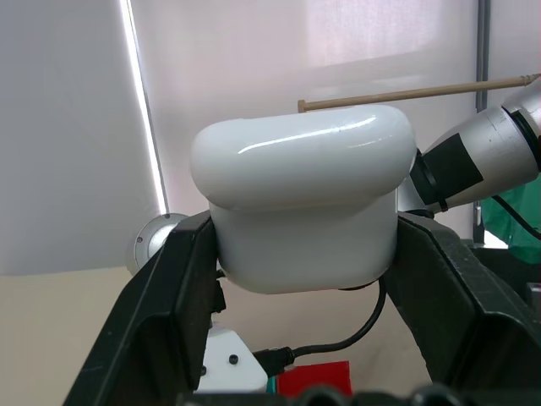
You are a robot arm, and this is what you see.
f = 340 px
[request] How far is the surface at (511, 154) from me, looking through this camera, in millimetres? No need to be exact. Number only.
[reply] 243
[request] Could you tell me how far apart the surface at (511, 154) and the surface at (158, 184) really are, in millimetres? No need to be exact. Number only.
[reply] 971
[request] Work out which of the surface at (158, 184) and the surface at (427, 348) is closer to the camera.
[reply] surface at (427, 348)
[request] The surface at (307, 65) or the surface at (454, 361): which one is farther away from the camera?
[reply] surface at (307, 65)
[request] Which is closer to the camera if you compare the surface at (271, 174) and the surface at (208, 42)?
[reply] surface at (271, 174)
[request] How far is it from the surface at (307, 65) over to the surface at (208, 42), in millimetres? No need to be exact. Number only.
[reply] 282
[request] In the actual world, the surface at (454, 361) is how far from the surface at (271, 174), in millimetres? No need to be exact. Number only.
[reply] 53
